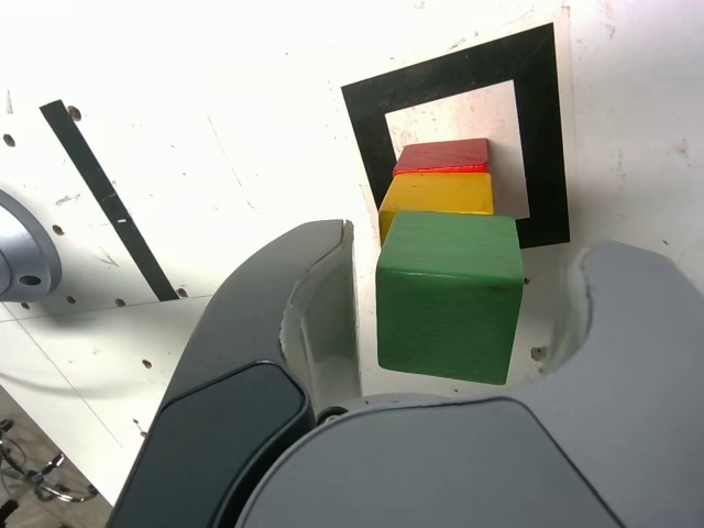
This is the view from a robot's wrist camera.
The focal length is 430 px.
Q1. If a level laser beam moves upward across the image from its bottom, which of the green cube near (448, 268) or the strip near (55, 112) does it cross first?
A1. The green cube

Q2. If I want to set a napkin beside the strip near (55, 112) on the side facing the solid matte yellow cube near (414, 191), which side of the strip near (55, 112) is that in the image, right or left?
A2. Right

Q3. If this camera image were flipped horizontally once, which side of the strip near (55, 112) would the solid matte yellow cube near (414, 191) be on: left or right?
A3. Left

Q4. In a NumPy image array indexed as img[row, col] with row 0 at the top, is the row index of the strip near (55, 112) larger than that of the green cube near (448, 268)?
A4. No

Q5. If someone wrongly assumed the solid matte yellow cube near (414, 191) and the strip near (55, 112) were equally far from the camera, would they overestimate or underestimate how big the strip near (55, 112) is compared with the solid matte yellow cube near (414, 191)?
A5. Underestimate

